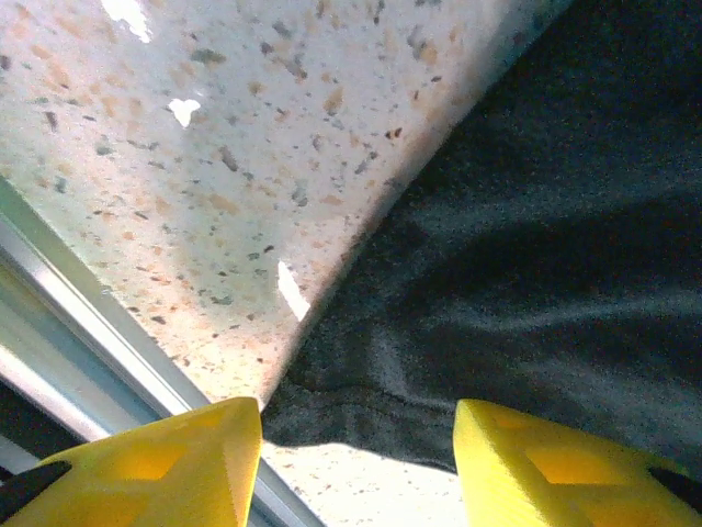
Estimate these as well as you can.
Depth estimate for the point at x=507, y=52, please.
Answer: 7.2 cm
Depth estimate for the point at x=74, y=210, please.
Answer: 8.6 cm
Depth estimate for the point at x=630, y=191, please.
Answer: 8.6 cm
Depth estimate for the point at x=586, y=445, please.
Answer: 6.9 cm
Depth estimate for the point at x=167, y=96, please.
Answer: 7.4 cm
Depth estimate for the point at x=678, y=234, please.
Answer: 9.2 cm
